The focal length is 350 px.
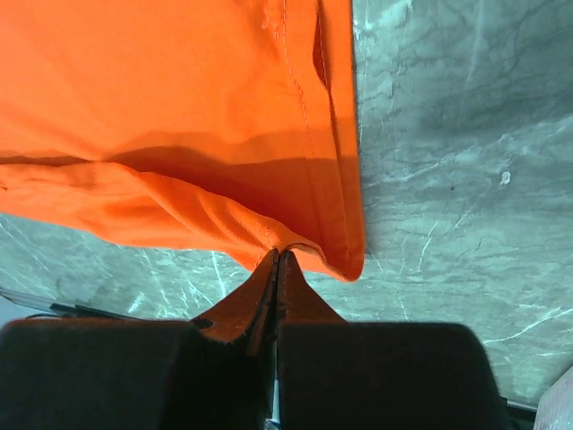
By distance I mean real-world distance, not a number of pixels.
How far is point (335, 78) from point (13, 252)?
52.9cm

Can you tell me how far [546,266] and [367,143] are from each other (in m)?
0.117

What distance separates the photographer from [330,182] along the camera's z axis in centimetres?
17.6

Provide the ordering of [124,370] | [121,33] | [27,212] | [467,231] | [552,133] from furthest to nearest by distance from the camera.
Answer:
[27,212] → [467,231] → [121,33] → [552,133] → [124,370]

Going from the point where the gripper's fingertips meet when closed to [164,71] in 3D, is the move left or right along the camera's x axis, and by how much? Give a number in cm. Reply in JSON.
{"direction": "left", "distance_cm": 5.4}

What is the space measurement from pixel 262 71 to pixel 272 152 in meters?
0.044

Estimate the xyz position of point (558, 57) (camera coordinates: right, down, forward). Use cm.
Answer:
(8.3, -4.9, 11.0)

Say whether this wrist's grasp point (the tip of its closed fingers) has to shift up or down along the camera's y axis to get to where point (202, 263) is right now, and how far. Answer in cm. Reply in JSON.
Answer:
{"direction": "down", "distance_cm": 2.6}

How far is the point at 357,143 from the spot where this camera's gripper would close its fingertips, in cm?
6.1

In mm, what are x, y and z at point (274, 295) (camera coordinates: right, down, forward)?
(-5, 22, 97)

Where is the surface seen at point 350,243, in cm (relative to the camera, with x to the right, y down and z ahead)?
(3.3, 1.7, 20.6)

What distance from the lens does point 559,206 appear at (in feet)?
0.496

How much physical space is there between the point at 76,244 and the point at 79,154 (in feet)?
0.589

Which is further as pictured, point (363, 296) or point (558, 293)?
point (363, 296)

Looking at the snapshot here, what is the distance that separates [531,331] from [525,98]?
178mm

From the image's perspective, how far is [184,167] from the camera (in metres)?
0.209

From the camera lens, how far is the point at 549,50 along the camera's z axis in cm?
10.9

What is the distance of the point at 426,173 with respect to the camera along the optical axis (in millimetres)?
160

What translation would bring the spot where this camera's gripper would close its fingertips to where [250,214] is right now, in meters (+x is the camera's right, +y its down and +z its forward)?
(-0.018, -0.018, 0.039)

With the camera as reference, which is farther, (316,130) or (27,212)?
(27,212)

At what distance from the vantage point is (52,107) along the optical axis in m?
0.206

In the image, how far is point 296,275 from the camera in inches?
4.37

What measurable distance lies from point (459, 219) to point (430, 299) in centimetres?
8.5

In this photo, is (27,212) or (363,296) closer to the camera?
(363,296)

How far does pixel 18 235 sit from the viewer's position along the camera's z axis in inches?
16.18

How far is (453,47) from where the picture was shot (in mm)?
117

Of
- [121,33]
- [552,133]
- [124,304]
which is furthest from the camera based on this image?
[124,304]
